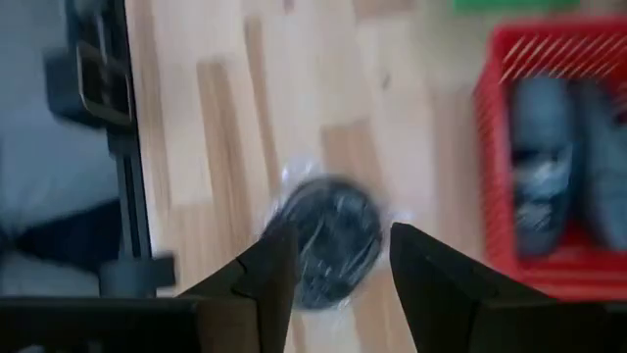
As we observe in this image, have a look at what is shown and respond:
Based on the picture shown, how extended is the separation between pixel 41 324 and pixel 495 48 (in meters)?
0.208

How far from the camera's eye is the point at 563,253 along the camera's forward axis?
0.196 metres

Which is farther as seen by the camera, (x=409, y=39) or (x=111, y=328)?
(x=409, y=39)

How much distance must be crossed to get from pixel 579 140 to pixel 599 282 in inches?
3.20

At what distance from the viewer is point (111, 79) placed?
0.232m

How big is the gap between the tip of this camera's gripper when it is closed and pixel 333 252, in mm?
109

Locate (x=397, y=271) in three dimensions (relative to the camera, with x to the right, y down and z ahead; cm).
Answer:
(2.6, 2.9, 9.7)

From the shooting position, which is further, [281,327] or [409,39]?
[409,39]

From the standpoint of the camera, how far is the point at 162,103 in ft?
0.836

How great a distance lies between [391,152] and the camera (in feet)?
0.755

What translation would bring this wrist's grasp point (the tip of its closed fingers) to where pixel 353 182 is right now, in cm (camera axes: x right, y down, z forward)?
(1.8, -1.5, 12.1)

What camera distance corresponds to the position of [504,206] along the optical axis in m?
0.163

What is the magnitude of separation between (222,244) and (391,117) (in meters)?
0.156

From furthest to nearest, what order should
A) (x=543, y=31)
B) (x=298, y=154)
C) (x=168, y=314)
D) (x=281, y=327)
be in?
(x=298, y=154) > (x=543, y=31) > (x=281, y=327) > (x=168, y=314)

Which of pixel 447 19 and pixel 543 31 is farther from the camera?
pixel 447 19

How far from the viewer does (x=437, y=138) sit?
22.8 centimetres

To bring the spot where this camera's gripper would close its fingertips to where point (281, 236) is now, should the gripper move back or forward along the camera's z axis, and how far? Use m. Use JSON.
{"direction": "back", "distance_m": 0.019}

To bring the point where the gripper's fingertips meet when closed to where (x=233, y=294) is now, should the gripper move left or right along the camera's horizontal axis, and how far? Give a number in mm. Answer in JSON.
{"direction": "left", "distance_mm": 25}

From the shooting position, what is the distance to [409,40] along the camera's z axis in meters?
0.239

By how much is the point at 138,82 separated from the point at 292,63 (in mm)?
129

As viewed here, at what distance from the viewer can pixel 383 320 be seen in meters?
0.216

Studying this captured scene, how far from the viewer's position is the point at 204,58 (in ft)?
0.840

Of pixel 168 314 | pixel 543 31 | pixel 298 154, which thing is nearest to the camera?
pixel 168 314

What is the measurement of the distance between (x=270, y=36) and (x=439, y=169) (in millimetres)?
165

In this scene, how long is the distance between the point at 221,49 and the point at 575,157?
9.97 inches

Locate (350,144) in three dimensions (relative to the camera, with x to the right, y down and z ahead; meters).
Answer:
(0.027, -0.024, 0.234)

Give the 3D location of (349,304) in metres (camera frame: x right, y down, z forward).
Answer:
(0.024, 0.088, 0.220)
